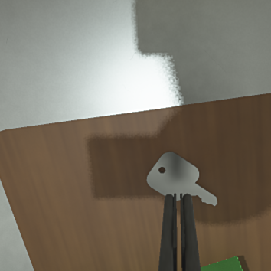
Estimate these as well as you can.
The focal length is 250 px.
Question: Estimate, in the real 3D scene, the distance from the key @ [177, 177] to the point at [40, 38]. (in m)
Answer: About 0.099 m.

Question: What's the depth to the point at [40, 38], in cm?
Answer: About 13.6 cm.

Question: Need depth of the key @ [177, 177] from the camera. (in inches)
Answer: About 5.5 in.

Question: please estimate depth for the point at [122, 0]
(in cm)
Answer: About 12.6 cm.

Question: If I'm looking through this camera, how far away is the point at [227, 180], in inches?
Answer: About 5.4 in.

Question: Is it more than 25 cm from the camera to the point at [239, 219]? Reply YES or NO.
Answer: NO.

